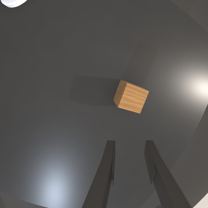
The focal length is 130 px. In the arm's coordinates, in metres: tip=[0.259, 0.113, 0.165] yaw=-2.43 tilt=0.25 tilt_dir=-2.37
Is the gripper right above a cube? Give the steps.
Cube: pixel (130, 96)
Going straight down, the gripper lands at: (106, 100)
Gap right in the image ≈ 0.039 m
Gap up in the image ≈ 0.019 m
Image right, in the arm's axes = (cos(yaw), sin(yaw)) = (cos(-2.43), sin(-2.43)) = (-0.757, -0.653)
Image up, in the arm's axes = (-sin(yaw), cos(yaw)) = (0.653, -0.757)
Move = gap right × image right + gap up × image up = 0.039 × (-0.757, -0.653) + 0.019 × (0.653, -0.757) = (-0.017, -0.040) m
New position = tip + move = (0.259, 0.113) + (-0.017, -0.040) = (0.242, 0.073) m
Distance to move = √((-0.017)² + (-0.040)²) = 0.043 m
Lined up (within 0.02 m)? 0.043 ≥ 0.02, so no
